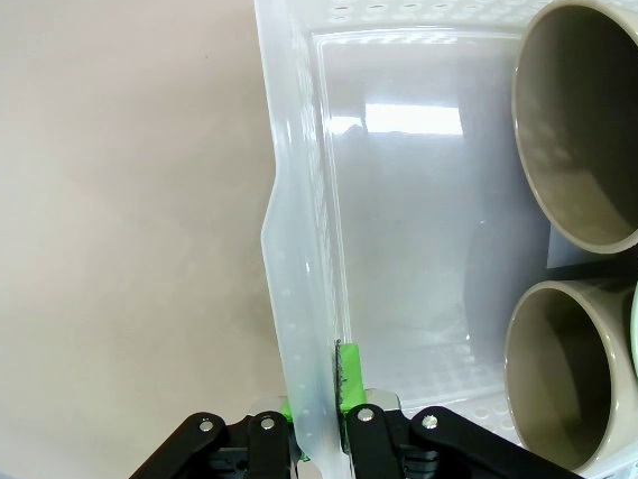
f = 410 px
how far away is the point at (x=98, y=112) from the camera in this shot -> 173 millimeters
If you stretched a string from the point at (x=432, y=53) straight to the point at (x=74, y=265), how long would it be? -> 216 millimeters
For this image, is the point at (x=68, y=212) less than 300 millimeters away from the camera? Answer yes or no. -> yes
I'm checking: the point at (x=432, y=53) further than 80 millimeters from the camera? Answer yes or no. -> yes
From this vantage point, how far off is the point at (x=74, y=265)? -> 199 millimeters
